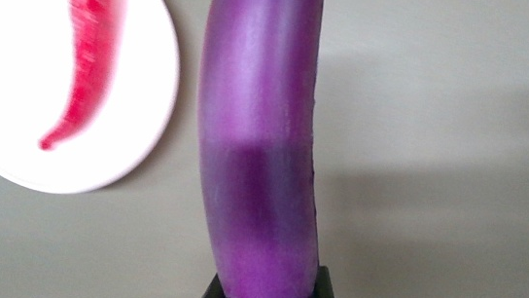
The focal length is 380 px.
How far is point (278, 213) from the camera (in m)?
0.100
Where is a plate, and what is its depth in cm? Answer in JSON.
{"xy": [26, 24], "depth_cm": 30.8}
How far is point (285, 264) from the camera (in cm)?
10.7
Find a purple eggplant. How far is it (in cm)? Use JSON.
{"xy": [264, 21], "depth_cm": 8.5}
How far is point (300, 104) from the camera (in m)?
0.092
